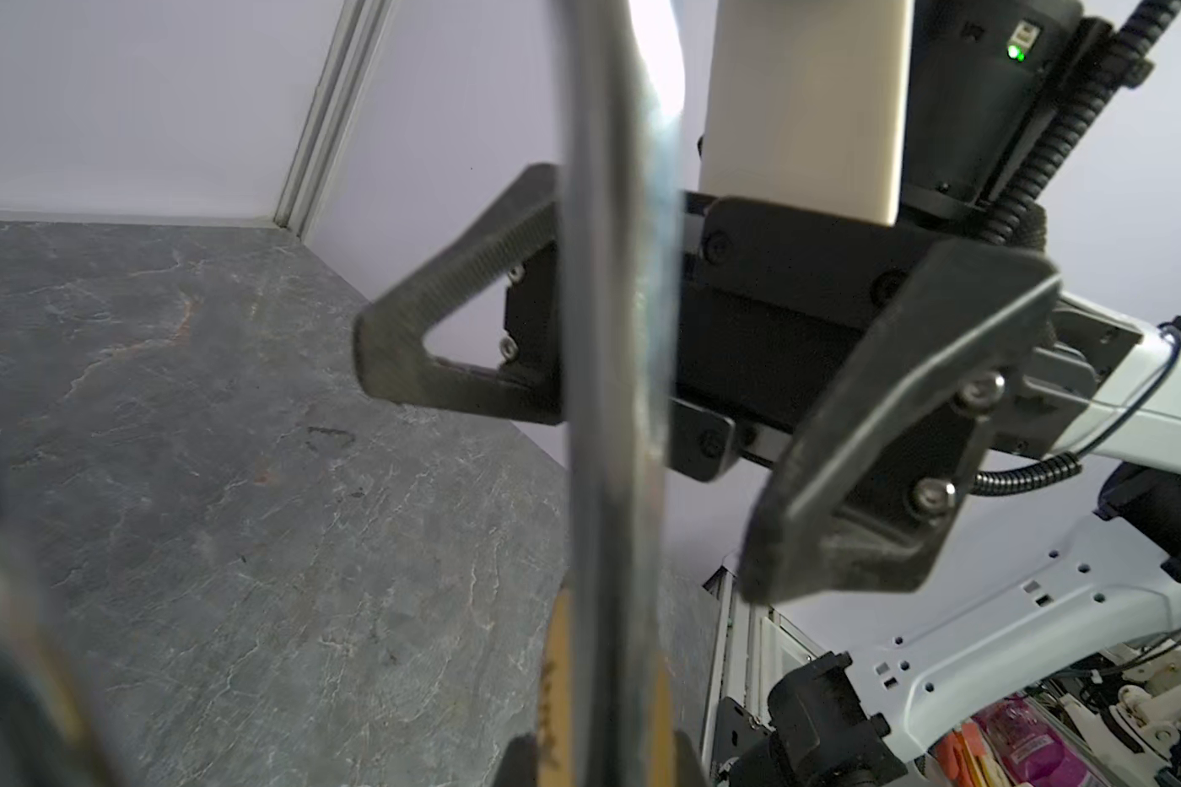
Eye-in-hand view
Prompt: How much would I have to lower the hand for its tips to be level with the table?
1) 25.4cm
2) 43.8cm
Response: 1

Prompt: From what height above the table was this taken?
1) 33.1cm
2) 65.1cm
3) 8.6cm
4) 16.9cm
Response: 1

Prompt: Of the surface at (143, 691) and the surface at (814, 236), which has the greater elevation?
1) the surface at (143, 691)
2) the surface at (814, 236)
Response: 2

